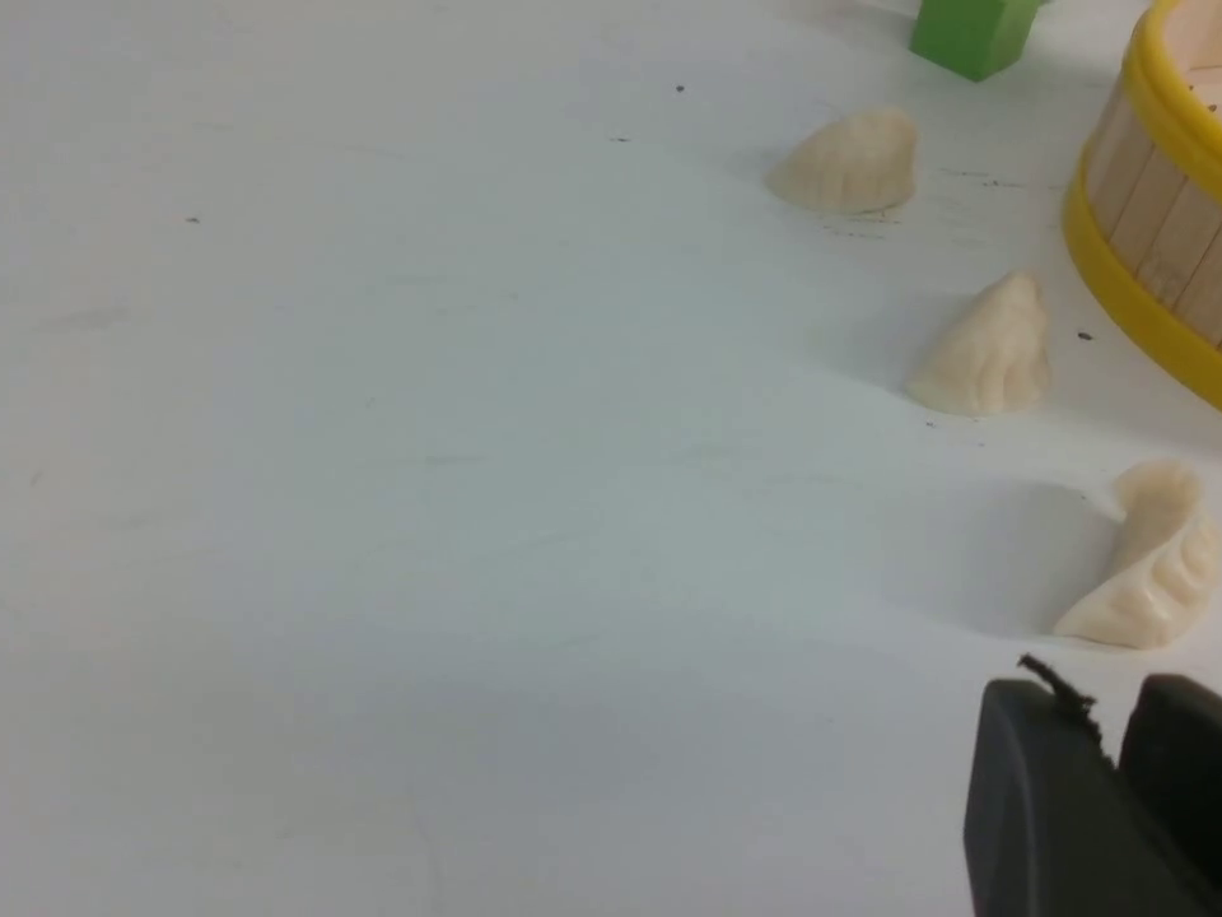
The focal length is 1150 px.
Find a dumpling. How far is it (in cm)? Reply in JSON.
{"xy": [840, 173], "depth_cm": 38.0}
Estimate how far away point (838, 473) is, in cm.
29.5
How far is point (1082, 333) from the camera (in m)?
0.353
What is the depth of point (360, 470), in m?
0.274
